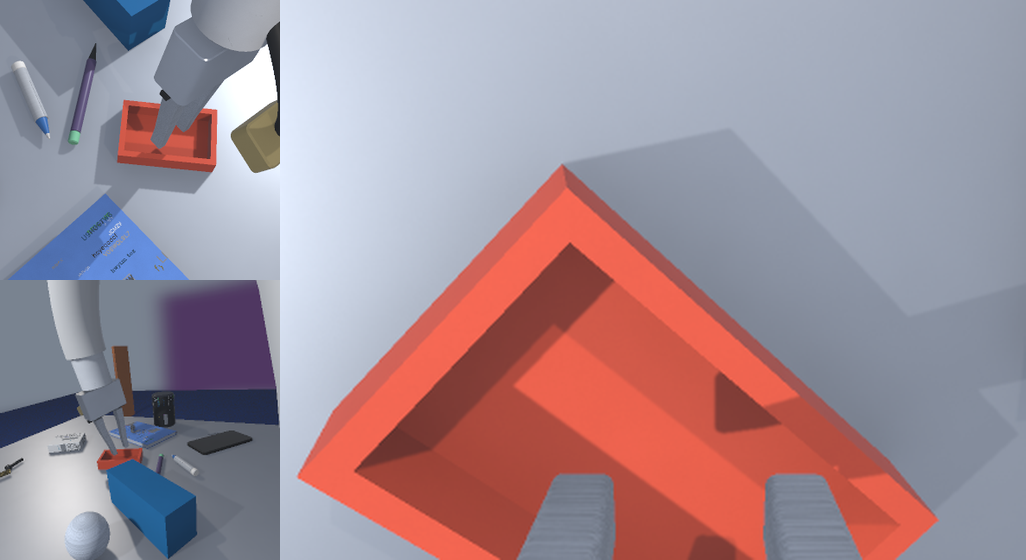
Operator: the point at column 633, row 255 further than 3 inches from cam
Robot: yes
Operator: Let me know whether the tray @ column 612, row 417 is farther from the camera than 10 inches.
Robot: no
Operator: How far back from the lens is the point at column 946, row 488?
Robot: 6.1 inches
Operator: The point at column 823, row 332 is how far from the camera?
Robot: 5.3 inches
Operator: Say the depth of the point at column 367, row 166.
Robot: 4.4 inches
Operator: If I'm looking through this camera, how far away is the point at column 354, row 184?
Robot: 4.4 inches
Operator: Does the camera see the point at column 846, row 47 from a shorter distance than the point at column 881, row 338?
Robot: yes
